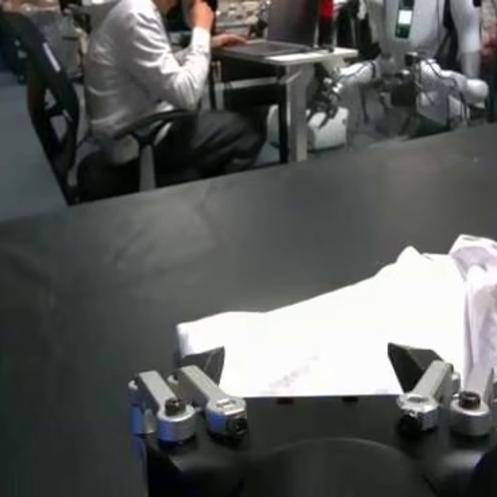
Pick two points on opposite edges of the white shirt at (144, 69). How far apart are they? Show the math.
Real span ≈ 39.8 cm
Edges: (85, 69), (208, 69)
Span in pixels = 208 − 85 = 123 px
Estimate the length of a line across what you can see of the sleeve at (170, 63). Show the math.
Real span ≈ 24.2 cm
Edges: (129, 53), (207, 72)
Span in pixels = √((207 − 129)² + (72 − 53)²) = 80 px
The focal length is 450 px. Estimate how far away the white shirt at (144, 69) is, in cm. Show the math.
Distance from the camera = focal length × real span / span in pixels = 450 × 39.8 / 123 = 145.6 cm
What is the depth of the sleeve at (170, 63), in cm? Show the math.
Distance from the camera = focal length × real span / span in pixels = 450 × 24.2 / 80 = 136.1 cm
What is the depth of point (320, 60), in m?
1.545
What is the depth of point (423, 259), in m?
0.406
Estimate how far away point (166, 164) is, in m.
1.599
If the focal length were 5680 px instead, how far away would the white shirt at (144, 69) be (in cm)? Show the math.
Distance from the camera = focal length × real span / span in pixels = 5680 × 39.8 / 123 = 1837.9 cm
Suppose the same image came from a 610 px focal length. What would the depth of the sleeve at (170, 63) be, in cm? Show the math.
Distance from the camera = focal length × real span / span in pixels = 610 × 24.2 / 80 = 184.5 cm
